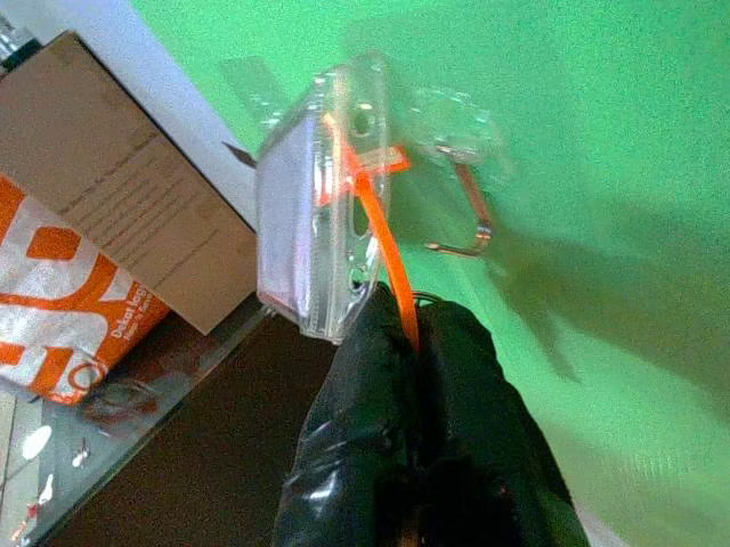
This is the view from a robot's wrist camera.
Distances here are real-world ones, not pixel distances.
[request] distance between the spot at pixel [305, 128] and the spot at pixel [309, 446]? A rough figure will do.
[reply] 3in.
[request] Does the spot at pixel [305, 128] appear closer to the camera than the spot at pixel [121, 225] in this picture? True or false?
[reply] True.
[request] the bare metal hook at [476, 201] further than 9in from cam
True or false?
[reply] False.
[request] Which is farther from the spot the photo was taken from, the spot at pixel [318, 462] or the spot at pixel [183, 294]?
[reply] The spot at pixel [183, 294].
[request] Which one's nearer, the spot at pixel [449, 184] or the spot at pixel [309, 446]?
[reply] The spot at pixel [309, 446].
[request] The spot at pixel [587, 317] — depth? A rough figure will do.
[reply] 4in.
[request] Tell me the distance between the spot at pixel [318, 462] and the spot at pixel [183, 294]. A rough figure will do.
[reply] 26in.
